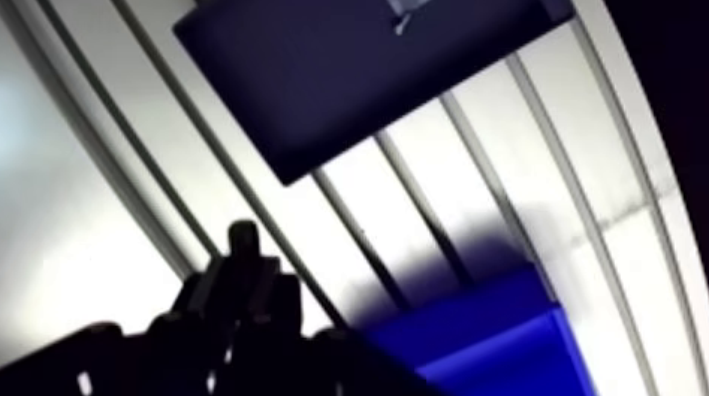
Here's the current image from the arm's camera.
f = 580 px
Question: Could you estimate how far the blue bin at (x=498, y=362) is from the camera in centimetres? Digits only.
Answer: 43.0

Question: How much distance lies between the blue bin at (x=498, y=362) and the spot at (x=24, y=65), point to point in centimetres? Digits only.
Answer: 42.5

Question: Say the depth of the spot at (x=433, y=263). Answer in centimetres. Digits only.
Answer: 40.6

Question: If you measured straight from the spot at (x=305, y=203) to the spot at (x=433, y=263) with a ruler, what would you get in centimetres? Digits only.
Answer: 10.0

